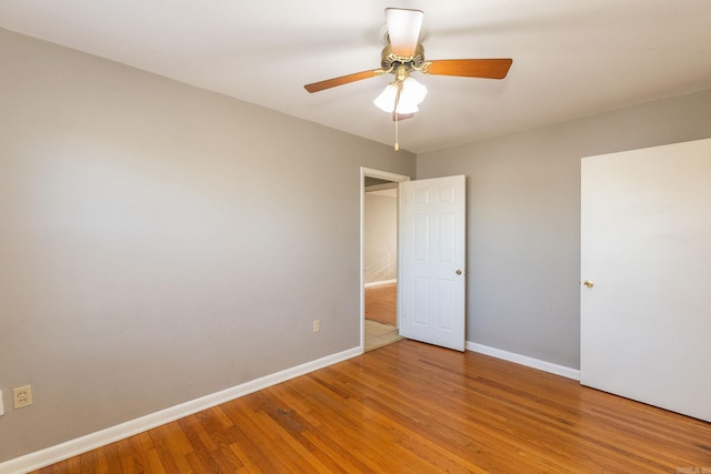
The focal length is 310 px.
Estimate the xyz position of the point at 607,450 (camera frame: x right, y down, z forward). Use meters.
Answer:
(1.53, 1.30, 1.89)

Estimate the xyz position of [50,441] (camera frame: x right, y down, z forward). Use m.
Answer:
(-1.75, 1.17, 1.79)

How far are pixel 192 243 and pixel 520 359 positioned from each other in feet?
10.7

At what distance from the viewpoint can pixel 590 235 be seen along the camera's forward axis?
104 inches

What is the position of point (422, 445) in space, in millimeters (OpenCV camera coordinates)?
(419, 1301, 1942)

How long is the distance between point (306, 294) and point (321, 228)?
0.66 m

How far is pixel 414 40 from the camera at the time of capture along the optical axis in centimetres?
134

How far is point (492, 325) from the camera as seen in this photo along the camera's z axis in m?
3.41

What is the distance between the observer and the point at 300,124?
291 cm

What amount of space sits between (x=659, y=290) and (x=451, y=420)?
1.83 metres

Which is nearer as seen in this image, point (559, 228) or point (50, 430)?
point (50, 430)

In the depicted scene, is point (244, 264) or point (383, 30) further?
point (244, 264)

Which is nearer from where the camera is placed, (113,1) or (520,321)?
(113,1)

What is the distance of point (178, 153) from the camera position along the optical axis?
2.23 meters

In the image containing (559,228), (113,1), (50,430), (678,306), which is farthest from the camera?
(559,228)

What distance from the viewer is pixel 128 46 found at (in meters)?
1.81

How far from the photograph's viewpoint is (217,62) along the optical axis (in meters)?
1.99

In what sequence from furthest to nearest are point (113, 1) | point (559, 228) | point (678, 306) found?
point (559, 228)
point (678, 306)
point (113, 1)

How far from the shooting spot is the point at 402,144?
3.72 m

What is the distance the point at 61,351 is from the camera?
1828 mm

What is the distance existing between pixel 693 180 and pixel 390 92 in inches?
90.5

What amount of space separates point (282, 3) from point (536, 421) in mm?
2970

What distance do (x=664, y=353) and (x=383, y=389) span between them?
2123 millimetres
